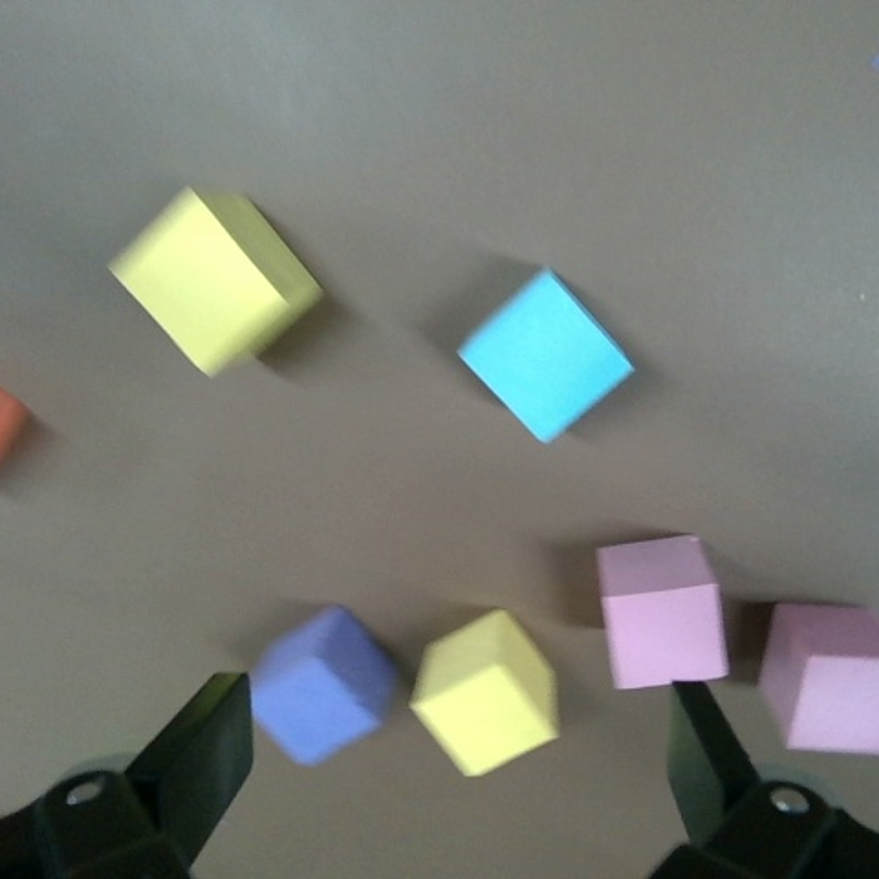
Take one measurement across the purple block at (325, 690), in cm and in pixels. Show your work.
Real size ≈ 8.4 cm
Edges: (287, 632), (358, 741)
Size in the image = √((358 - 287)² + (741 - 632)²) = 130 px
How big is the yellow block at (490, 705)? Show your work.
Real size ≈ 8.5 cm
Edges: (451, 632), (518, 756)
Size in the image = √((518 - 451)² + (756 - 632)²) = 141 px
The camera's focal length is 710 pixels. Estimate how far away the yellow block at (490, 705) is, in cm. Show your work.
Distance from the camera = focal length × real size / size in the image = 710 × 8.5 / 141 = 42.8 cm
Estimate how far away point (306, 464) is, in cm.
43.0
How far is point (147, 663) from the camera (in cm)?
48.2
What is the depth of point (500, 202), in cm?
37.7
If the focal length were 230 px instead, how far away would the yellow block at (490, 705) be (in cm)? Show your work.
Distance from the camera = focal length × real size / size in the image = 230 × 8.5 / 141 = 13.9 cm
